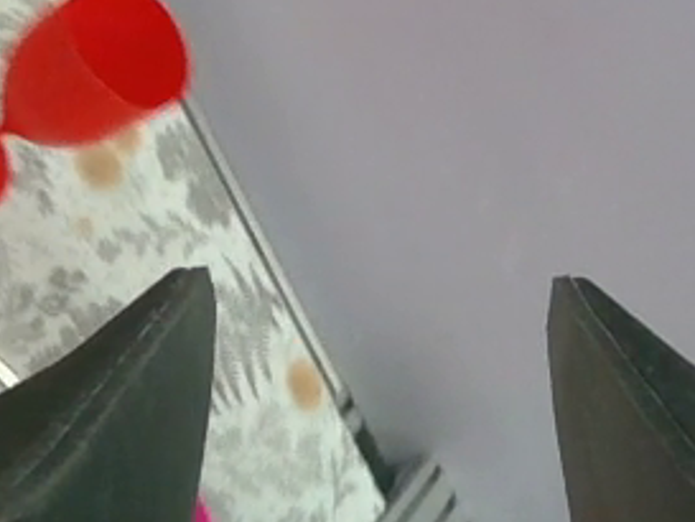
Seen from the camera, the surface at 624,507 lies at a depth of 10 cm.
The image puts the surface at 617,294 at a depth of 84 cm.
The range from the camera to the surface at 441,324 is 92 cm.
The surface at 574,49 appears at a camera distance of 79 cm.
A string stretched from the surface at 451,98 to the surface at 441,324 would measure 20 cm.
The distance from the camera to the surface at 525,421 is 92 cm.
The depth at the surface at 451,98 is 84 cm.
